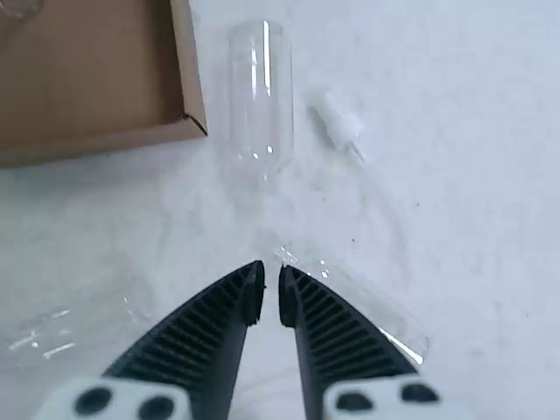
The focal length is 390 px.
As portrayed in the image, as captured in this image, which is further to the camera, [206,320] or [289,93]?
[289,93]

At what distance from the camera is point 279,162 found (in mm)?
272

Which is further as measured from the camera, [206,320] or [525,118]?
[525,118]

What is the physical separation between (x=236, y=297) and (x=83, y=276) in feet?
0.660

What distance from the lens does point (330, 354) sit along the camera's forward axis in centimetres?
9.1

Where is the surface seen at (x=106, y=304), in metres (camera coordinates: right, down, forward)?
(-0.124, 0.064, 0.271)

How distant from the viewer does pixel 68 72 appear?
273mm

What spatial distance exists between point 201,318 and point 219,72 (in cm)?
21.2

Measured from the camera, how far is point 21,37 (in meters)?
0.277

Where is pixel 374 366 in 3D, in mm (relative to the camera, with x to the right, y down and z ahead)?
(19, 34, 86)

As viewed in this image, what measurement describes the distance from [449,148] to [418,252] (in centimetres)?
7.5

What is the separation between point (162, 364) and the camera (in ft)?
0.283

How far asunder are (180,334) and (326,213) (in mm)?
187

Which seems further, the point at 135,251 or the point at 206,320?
the point at 135,251

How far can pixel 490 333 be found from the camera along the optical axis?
0.276 m

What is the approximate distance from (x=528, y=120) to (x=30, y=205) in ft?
1.142

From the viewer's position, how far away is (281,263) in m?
0.273

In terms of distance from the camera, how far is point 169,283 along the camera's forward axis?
0.271 meters

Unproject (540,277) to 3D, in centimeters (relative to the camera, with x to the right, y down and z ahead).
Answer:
(17.6, 4.7, 27.5)

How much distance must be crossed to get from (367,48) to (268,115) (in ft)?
0.276

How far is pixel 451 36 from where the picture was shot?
0.913ft
